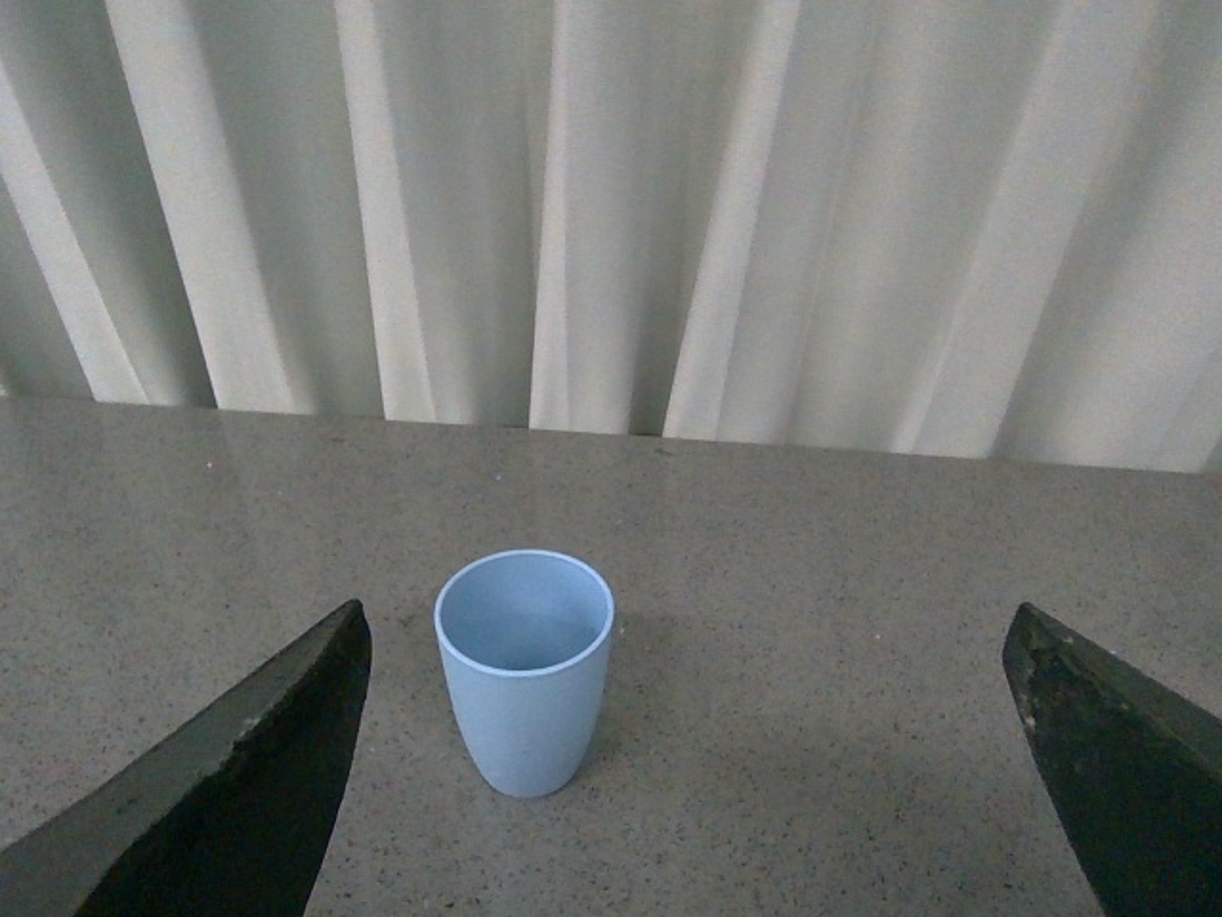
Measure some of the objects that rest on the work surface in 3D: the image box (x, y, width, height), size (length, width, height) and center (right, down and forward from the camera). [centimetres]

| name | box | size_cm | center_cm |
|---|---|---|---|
| light blue cup | [435, 550, 180, 247] | [8.0, 7.6, 10.6] | [-4.0, 11.0, 36.1] |

